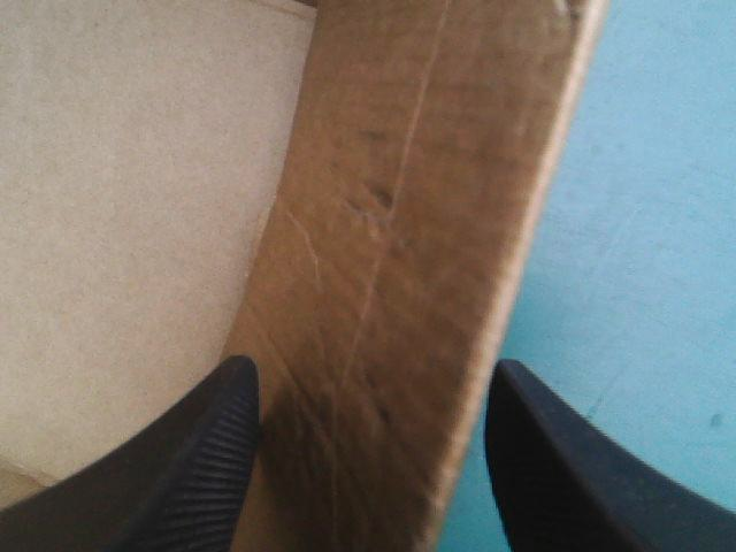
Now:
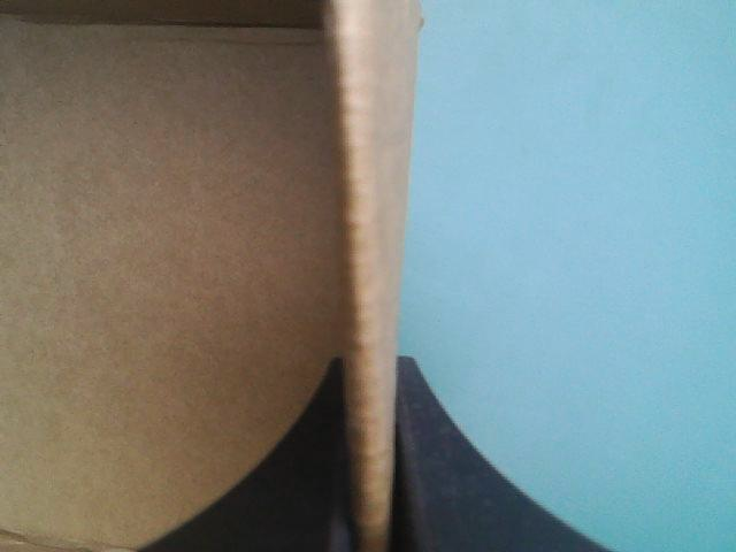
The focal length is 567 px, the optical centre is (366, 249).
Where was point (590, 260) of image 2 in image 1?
out of view
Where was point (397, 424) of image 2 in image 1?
on the gripper
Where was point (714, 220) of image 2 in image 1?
out of view
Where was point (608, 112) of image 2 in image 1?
out of view
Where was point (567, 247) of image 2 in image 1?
out of view
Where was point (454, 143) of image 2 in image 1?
out of view
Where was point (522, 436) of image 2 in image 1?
out of view
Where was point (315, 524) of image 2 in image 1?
on the gripper
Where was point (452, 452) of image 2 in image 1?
on the gripper
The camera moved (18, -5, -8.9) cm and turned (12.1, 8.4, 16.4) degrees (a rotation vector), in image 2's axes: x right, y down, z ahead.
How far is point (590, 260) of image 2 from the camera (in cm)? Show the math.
Same point in image 1: out of view, so can't triangulate
Estimated depth ~ 29.2 cm
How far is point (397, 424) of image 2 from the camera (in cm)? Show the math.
Same point in image 1: it moves with the camera, so can't triangulate
Estimated depth ~ 9.1 cm
